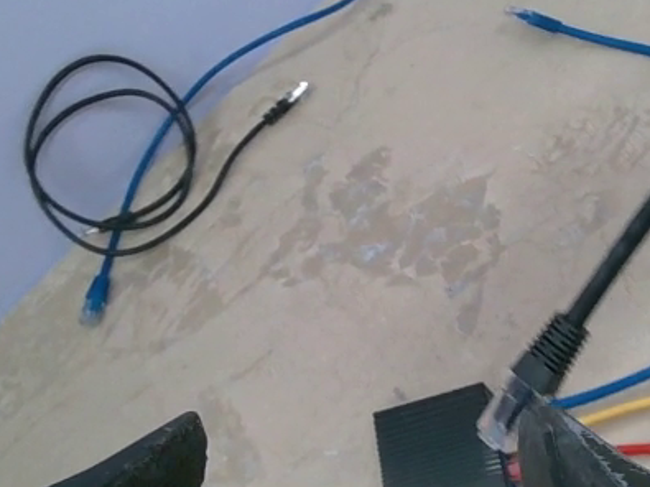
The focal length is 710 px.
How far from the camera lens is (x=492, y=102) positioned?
503mm

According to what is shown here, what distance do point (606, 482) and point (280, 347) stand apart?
1.264 feet

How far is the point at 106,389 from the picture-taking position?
52.4 cm

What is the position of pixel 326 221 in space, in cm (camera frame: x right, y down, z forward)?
(0.3, -1.5, 51.4)

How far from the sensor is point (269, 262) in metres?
0.52

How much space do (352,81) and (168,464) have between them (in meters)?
0.49

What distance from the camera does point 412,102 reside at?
0.54 m

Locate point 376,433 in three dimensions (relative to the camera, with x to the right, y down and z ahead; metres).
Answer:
(0.028, 0.104, 0.379)

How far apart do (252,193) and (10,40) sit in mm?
196

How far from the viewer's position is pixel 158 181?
2.030ft

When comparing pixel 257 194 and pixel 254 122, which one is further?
pixel 254 122

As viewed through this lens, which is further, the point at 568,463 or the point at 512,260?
the point at 512,260

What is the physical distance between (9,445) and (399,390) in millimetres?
307

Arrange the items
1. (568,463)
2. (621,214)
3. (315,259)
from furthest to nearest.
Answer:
1. (315,259)
2. (621,214)
3. (568,463)

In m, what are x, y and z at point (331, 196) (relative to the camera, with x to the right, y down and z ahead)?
(0.006, -0.033, 0.524)

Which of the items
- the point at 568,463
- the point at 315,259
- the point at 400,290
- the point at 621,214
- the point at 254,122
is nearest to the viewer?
the point at 568,463

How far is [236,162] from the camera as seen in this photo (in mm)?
591

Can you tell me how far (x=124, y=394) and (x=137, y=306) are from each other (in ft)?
0.23

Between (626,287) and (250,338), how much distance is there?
24.8 centimetres

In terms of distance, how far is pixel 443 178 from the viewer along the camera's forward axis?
0.49 m

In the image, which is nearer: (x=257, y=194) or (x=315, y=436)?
(x=315, y=436)

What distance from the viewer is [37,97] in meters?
0.57

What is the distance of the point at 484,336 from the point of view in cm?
41.1
